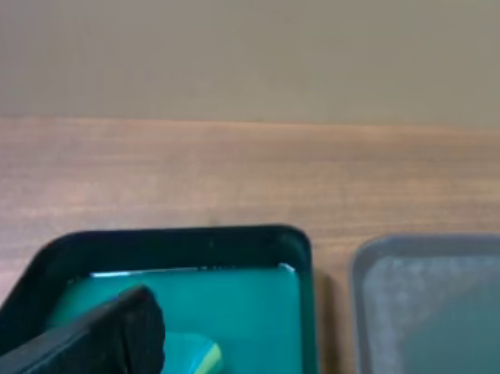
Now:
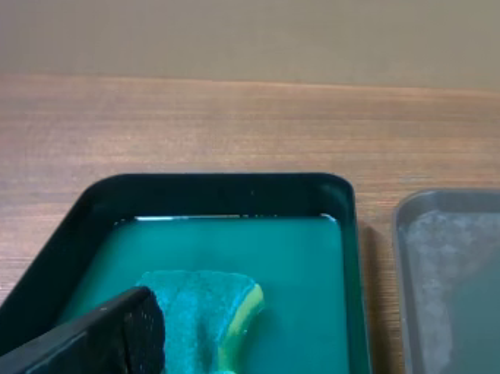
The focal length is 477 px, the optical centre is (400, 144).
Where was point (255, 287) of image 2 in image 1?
[213, 346]
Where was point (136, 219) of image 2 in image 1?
[92, 276]
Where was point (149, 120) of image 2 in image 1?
[107, 166]
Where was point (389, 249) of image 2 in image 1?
[346, 297]
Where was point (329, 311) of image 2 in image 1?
[286, 365]
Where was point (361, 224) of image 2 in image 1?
[319, 272]
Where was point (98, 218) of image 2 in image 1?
[53, 277]
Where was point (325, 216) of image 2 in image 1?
[283, 266]
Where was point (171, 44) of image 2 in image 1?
[130, 86]
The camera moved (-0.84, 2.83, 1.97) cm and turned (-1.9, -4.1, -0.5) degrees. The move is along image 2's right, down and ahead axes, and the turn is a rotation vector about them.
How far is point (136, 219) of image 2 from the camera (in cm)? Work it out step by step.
Same point in image 1: (92, 276)
Lens distortion: small
Corrected for the turn = (92, 276) rotated by (1.9, 4.1, 0.5) degrees = (140, 252)
Shift in y = 252 - 219 = 33 px
Pixels from centre = 252 - 144 = 108 px
Depth = (focal length * move down - pixels from centre * move ahead) / shift = (477 * 2.83 - 108 * 1.97) / 33 = (1349.91 - 212.76) / 33 = 1137.15 / 33 = 34.5 cm
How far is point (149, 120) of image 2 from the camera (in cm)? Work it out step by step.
Same point in image 1: (107, 166)
Lens distortion: small
Corrected for the turn = (107, 166) rotated by (1.9, 4.1, 0.5) degrees = (152, 147)
Shift in y = 147 - 120 = 27 px
Pixels from centre = 147 - 144 = 3 px
Depth = (focal length * move down - pixels from centre * move ahead) / shift = (477 * 2.83 - 3 * 1.97) / 27 = (1349.91 - 5.91) / 27 = 1344 / 27 = 49.8 cm
